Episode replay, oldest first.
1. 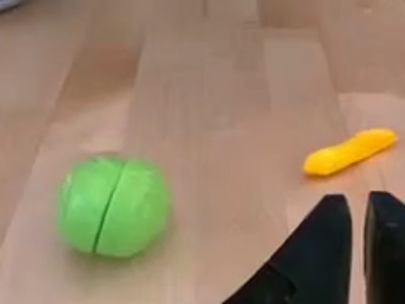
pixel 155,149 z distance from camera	356 mm.
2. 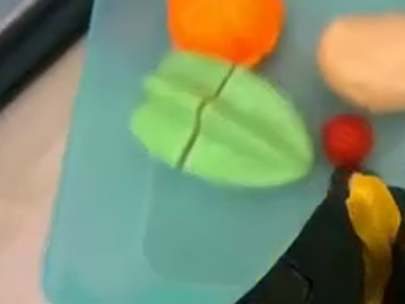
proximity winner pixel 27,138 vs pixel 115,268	Pixel 115,268.
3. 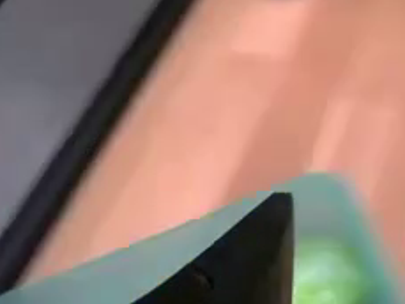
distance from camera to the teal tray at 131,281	329 mm.
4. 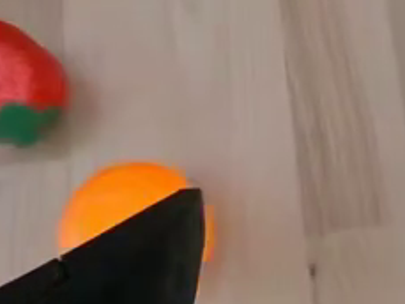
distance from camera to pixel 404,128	232 mm.
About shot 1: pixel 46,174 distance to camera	342 mm.
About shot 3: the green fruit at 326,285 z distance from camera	291 mm.
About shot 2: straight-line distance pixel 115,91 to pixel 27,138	76 mm.
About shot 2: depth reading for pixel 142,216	268 mm.
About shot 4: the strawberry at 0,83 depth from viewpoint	215 mm.
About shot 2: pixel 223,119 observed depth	225 mm.
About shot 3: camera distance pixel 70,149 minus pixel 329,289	119 mm.
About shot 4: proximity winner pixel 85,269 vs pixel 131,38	Pixel 85,269.
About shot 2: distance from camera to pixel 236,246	256 mm.
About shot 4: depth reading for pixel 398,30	238 mm.
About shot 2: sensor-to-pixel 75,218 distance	226 mm.
